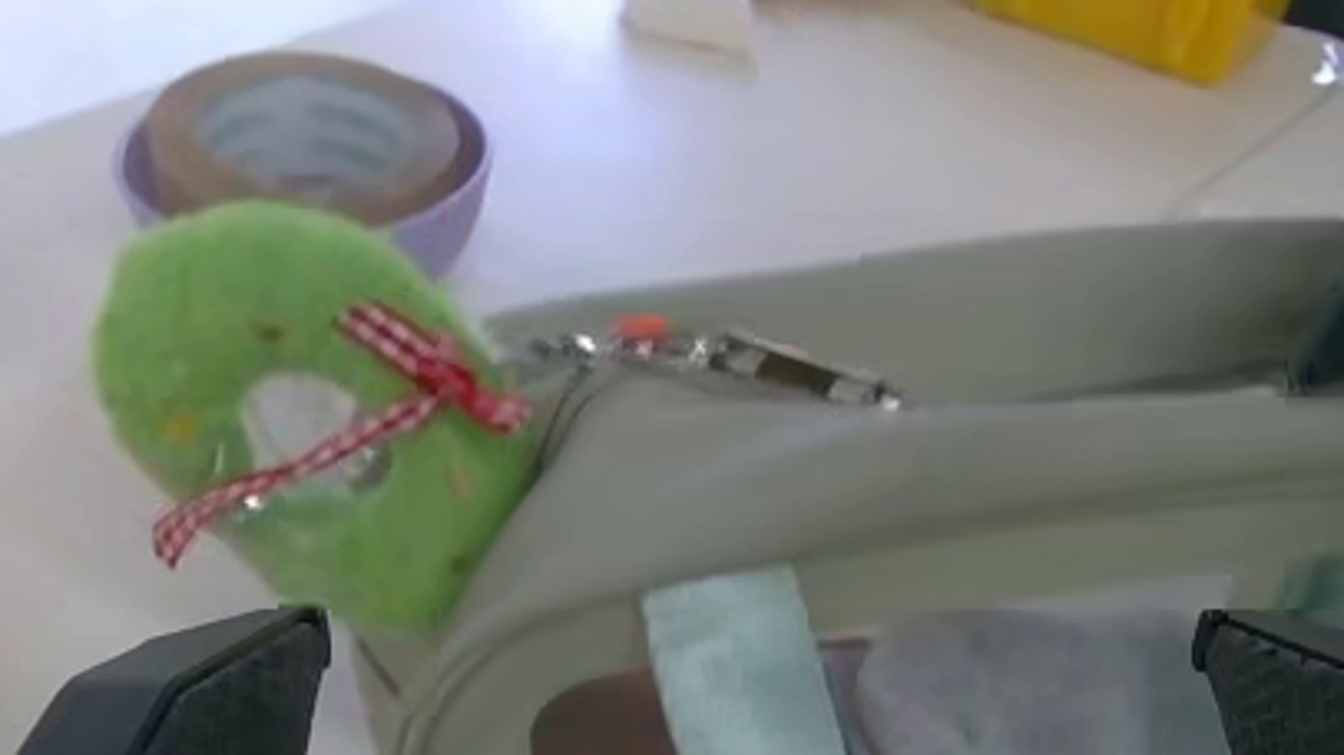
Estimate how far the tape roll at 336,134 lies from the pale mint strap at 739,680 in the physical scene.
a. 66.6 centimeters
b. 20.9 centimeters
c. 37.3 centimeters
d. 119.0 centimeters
c

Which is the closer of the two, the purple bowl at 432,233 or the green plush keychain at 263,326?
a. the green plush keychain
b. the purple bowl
a

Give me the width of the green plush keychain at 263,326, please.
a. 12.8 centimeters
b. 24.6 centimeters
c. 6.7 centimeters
c

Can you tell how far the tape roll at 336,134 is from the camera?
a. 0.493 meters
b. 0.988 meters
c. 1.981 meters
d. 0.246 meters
a

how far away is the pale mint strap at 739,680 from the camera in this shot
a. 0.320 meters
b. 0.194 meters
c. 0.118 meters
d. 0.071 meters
b

